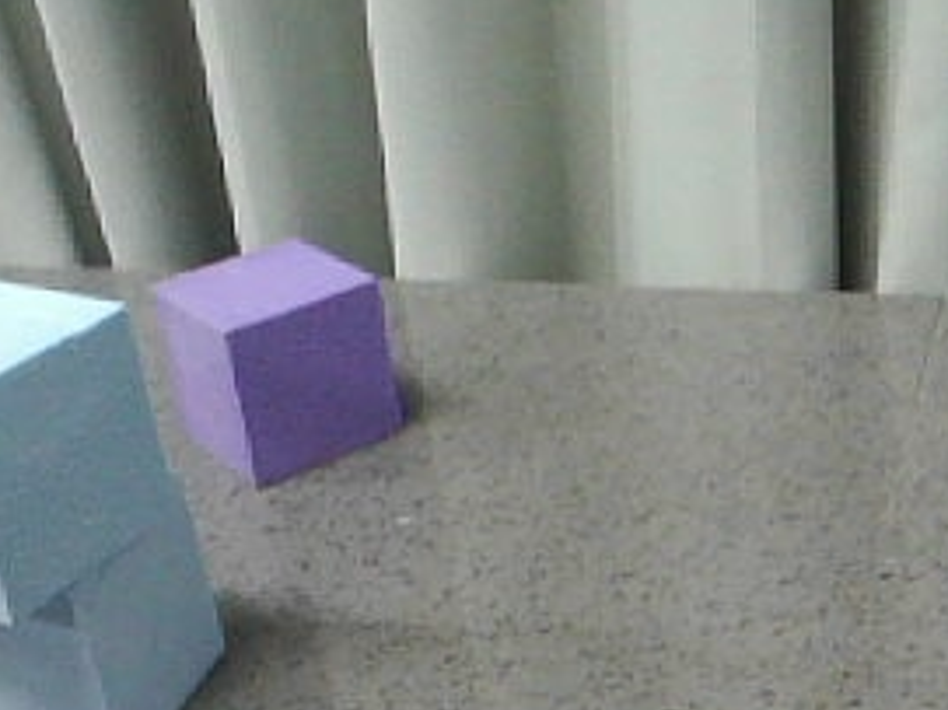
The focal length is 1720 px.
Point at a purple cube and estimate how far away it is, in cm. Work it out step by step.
Location: (281, 368)
Opposite edges: (251, 252), (314, 463)
Span in pixels = sqrt((314 - 251)^2 + (463 - 252)^2) = 220 px
Actual span: about 8.0 cm
Depth = focal length * actual span / span in pixels = 1720 * 8.0 / 220 = 62.5 cm
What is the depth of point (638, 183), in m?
0.72
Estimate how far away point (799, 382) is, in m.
0.63
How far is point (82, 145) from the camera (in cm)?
78.0
